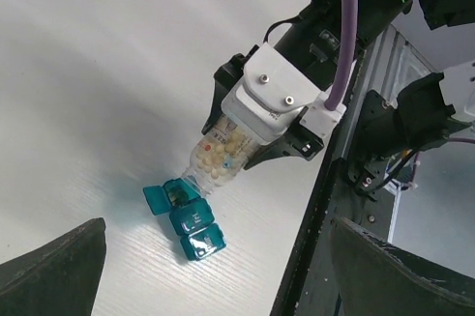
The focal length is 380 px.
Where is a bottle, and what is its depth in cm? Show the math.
Position in the image: (223, 150)
Endpoints: (198, 142), (235, 173)
Span in pixels = √((235 - 198)² + (173 - 142)²) = 48 px
Actual span ≈ 4.7 cm
Distance from the camera = focal length × actual span / span in pixels = 380 × 4.7 / 48 = 37.2 cm
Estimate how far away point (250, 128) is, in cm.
24.4
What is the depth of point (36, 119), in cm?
36.4
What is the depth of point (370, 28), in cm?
27.7
